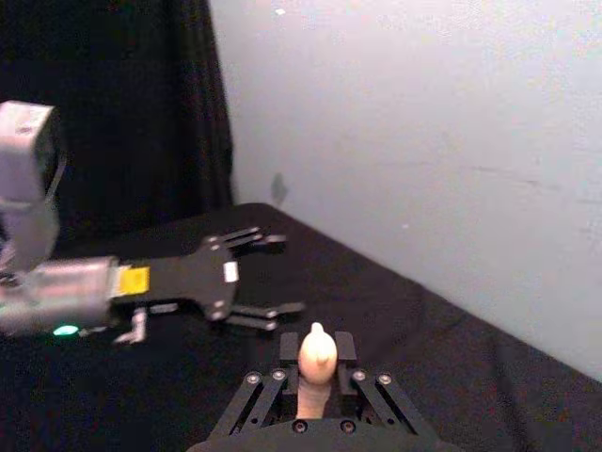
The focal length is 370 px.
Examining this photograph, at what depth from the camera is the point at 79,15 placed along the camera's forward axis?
28.15 inches

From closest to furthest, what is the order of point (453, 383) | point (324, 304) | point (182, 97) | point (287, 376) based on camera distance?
point (287, 376), point (453, 383), point (324, 304), point (182, 97)

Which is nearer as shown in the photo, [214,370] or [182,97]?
[214,370]

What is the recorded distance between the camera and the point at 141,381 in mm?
372

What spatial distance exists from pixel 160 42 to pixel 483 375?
85.6cm

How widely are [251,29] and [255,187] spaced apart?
0.33 m

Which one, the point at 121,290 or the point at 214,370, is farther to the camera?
the point at 214,370

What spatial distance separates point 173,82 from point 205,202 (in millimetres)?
291

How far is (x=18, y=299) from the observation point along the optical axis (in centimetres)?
25.7

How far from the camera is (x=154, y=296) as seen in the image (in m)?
0.29

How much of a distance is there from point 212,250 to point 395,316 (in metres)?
0.25

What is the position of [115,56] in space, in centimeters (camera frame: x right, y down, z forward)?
(-38.4, -35.7, 76.8)

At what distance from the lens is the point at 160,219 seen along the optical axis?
0.93 metres

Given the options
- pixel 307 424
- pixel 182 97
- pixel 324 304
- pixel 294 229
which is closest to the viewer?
pixel 307 424

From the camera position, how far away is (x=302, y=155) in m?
0.68

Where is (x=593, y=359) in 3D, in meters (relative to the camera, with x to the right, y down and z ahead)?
(0.287, 0.130, 0.358)

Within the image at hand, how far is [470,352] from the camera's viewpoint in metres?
0.39

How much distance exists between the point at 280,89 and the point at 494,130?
1.335 ft

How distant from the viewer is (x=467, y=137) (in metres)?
0.41

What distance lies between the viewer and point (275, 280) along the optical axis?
1.800 ft

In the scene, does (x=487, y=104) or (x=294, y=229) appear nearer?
(x=487, y=104)

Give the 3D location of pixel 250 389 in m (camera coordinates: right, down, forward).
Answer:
(-0.016, 0.055, 0.125)

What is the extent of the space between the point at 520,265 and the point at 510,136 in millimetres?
137
